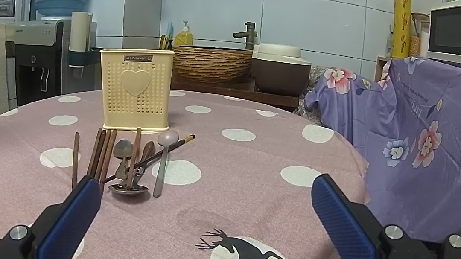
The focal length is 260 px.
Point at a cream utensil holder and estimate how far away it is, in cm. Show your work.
Position in the image: (136, 77)
Opposite edges: (102, 88), (169, 91)
Size in the image = √((169 - 102)² + (91 - 88)²) = 67 px
Physical size ≈ 13.2 cm
Depth = focal length · physical size / size in the image = 260 · 13.2 / 67 = 51.2 cm
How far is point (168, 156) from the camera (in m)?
0.412
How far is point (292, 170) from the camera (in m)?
0.386
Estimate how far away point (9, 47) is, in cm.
99.1
